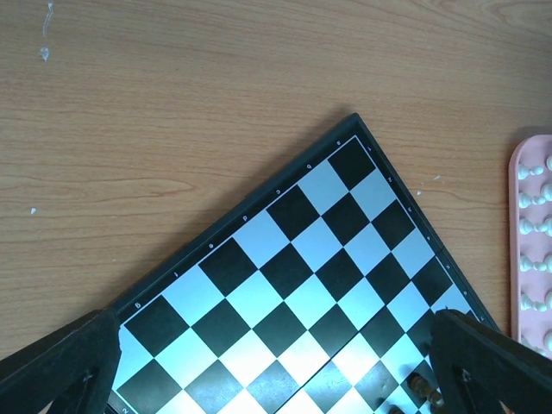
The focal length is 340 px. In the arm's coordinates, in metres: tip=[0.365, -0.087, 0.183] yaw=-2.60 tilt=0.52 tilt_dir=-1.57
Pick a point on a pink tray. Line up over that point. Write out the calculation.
Pink tray: at (531, 323)
Going straight down, the gripper lands at: (215, 258)
Gap right in the image ≈ 0.320 m
Gap up in the image ≈ -0.083 m
Image right, in the arm's axes = (cos(yaw), sin(yaw)) = (cos(-2.60), sin(-2.60)) = (-0.857, -0.516)
Image up, in the arm's axes = (-sin(yaw), cos(yaw)) = (0.516, -0.857)
Move = gap right × image right + gap up × image up = 0.320 × (-0.857, -0.516) + (-0.083) × (0.516, -0.857) = (-0.317, -0.094) m
Target = tip + move = (0.365, -0.087) + (-0.317, -0.094) = (0.048, -0.181) m
Length of the move = √((-0.317)² + (-0.094)²) = 0.331 m
Lined up before moving (within 0.02 m)? 0.331 ≥ 0.02, so no
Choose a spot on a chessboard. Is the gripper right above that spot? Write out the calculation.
Chessboard: at (297, 308)
Going straight down, the gripper lands at: (215, 258)
Gap right in the image ≈ 0.063 m
Gap up in the image ≈ -0.041 m
Image right, in the arm's axes = (cos(yaw), sin(yaw)) = (cos(-2.60), sin(-2.60)) = (-0.857, -0.516)
Image up, in the arm's axes = (-sin(yaw), cos(yaw)) = (0.516, -0.857)
Move = gap right × image right + gap up × image up = 0.063 × (-0.857, -0.516) + (-0.041) × (0.516, -0.857) = (-0.075, 0.003) m
Target = tip + move = (0.365, -0.087) + (-0.075, 0.003) = (0.290, -0.084) m
Length of the move = √((-0.075)² + 0.003²) = 0.075 m
Lined up (within 0.02 m)? 0.075 ≥ 0.02, so no
